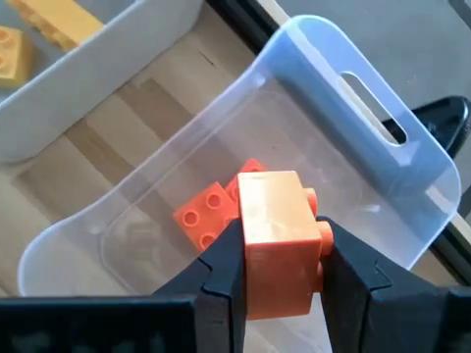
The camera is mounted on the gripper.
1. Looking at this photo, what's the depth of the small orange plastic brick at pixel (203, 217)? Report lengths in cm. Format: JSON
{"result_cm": 17.9}
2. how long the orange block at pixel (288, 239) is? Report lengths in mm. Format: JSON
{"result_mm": 46}
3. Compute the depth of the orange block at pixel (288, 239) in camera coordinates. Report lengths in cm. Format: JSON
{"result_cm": 8.3}
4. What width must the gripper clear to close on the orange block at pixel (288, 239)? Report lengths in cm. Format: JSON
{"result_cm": 2.4}
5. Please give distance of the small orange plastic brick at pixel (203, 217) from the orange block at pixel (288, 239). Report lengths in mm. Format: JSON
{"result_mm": 103}
